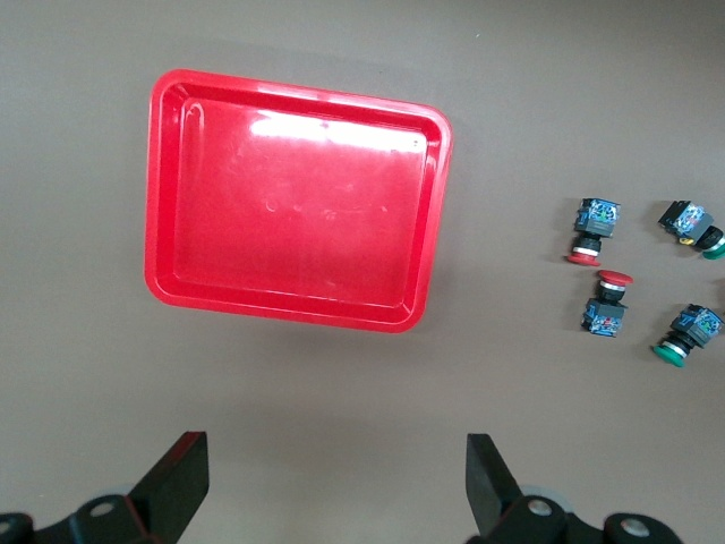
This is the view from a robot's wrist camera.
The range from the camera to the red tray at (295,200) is 0.524 metres.
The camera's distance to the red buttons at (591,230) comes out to 0.515 metres.
